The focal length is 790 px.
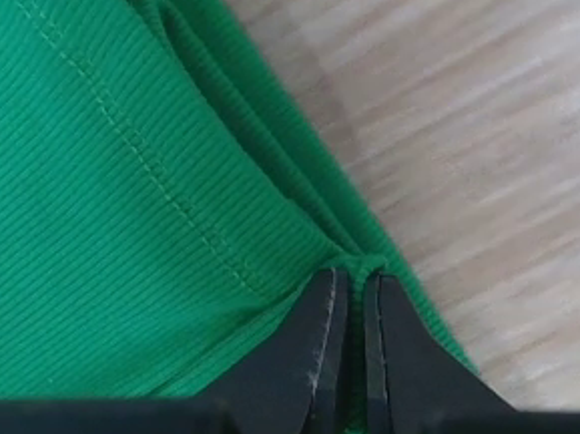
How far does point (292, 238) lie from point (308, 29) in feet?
0.131

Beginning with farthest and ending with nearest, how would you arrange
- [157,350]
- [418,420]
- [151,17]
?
[157,350], [151,17], [418,420]

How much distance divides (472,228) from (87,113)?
0.254ft

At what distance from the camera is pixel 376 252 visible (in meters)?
0.153

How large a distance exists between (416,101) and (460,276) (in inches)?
1.43

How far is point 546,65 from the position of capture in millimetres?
142

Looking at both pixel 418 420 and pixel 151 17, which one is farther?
pixel 151 17

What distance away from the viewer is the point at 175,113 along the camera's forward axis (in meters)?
0.149

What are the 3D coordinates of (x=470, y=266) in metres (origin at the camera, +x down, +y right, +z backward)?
(0.010, 0.036, -0.156)

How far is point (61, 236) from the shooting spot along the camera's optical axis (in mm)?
163

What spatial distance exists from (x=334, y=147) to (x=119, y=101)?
0.042m

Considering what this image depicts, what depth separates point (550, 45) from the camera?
0.140 m

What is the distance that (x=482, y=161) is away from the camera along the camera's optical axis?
0.149 metres

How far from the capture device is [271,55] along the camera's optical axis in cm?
15.4

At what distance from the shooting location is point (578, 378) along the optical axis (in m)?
0.157

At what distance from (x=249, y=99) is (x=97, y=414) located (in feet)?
0.389

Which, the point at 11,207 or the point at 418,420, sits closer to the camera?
the point at 418,420

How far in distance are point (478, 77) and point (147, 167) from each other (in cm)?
6.5

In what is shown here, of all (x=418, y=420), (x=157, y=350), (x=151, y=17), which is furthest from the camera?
(x=157, y=350)

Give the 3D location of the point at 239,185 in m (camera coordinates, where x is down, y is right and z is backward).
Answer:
(-0.006, -0.009, -0.150)

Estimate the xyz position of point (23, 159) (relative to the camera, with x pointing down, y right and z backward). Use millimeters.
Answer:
(-11, -52, -159)

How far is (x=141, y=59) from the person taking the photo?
147 millimetres

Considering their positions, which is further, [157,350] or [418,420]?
[157,350]
